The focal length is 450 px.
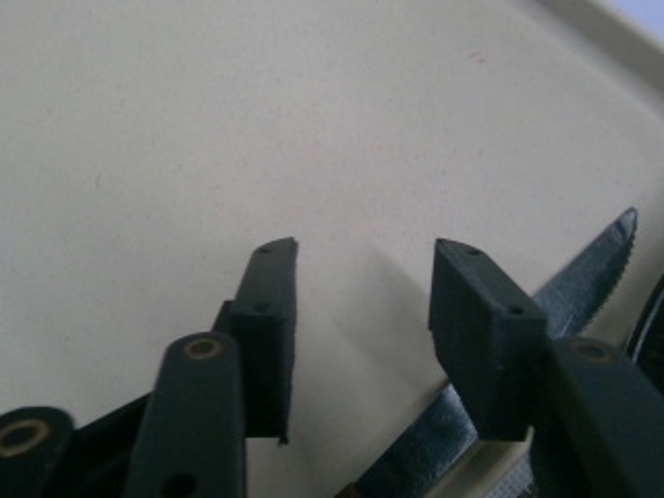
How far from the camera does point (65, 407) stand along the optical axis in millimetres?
130

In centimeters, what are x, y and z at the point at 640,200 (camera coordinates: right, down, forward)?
(8.8, -1.4, 13.0)

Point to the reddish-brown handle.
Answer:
(349, 492)

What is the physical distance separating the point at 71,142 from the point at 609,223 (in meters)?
0.170

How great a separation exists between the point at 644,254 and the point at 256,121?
0.397 feet

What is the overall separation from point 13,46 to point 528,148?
181mm

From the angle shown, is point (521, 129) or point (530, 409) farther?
point (521, 129)

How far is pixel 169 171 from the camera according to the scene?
14.5 cm

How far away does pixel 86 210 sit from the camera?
0.144m

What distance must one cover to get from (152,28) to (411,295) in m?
0.128

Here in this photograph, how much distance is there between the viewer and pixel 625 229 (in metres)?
0.128

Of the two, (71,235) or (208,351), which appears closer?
(208,351)

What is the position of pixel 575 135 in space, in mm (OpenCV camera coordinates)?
(73, -34, 136)

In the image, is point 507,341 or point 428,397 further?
point 428,397

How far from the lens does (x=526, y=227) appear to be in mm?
131

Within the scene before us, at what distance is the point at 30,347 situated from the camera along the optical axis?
135 mm

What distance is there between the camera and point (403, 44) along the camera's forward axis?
0.147 m

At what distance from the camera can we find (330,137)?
14.2cm
